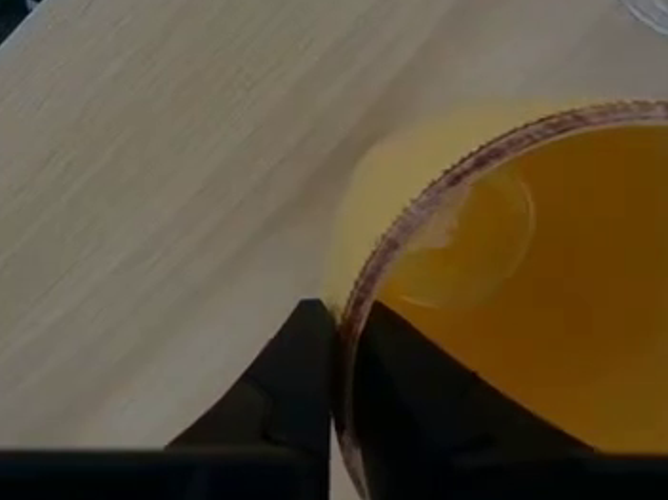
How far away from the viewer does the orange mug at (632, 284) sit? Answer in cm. 14.3 centimeters from the camera.
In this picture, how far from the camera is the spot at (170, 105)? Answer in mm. Looks like 185 millimeters.
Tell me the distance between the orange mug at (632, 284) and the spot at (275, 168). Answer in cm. The distance is about 10.3 centimeters.
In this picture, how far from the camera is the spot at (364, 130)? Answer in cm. 18.9 centimeters, roughly.
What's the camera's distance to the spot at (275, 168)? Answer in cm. Its depth is about 19.0 centimeters.
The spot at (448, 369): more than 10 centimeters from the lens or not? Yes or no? no
